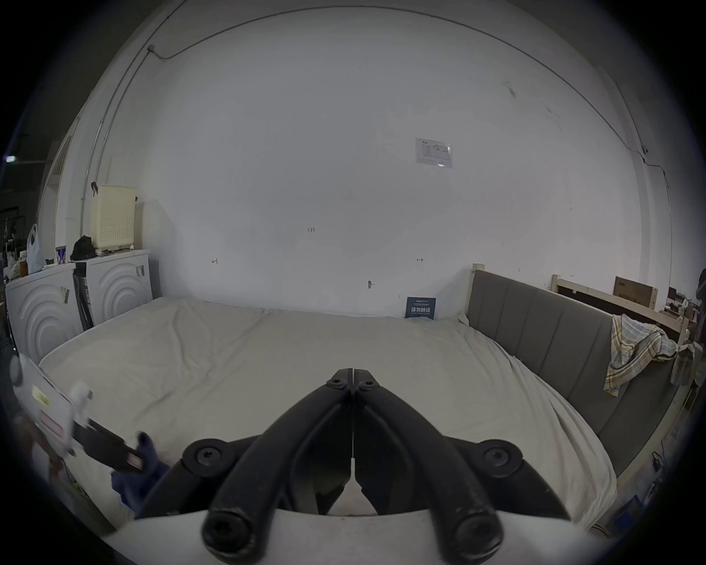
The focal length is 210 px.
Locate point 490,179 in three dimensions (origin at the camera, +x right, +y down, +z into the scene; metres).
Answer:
(0.857, -0.646, 1.017)

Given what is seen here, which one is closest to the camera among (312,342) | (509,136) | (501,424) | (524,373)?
(501,424)

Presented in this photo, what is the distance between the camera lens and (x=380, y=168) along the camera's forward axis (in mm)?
1032

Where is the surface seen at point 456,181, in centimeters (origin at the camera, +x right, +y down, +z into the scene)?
(60.7, -59.4, 103.2)

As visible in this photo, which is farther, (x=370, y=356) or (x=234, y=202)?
(x=234, y=202)

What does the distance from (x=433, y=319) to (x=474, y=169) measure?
0.96 metres

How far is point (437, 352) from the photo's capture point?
737 mm

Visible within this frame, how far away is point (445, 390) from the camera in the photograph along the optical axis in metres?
0.52

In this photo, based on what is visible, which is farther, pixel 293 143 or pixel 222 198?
pixel 222 198

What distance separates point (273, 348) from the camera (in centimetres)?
71.2

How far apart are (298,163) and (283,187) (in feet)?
0.53

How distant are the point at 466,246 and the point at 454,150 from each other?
1.938 ft

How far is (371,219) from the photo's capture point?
1.09 metres

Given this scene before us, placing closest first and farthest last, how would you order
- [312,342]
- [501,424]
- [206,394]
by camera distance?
[501,424], [206,394], [312,342]

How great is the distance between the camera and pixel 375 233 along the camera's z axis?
1105 millimetres

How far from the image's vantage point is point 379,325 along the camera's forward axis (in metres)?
1.02

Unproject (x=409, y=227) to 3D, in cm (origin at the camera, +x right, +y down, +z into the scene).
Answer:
(31.2, -30.4, 109.5)

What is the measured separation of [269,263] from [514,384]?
1.27 metres

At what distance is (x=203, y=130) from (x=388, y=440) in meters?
1.80

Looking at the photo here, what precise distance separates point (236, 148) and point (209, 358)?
1.21 metres

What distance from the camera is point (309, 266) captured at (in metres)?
1.14

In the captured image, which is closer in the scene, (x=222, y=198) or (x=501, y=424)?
(x=501, y=424)

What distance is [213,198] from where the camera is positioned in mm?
1072
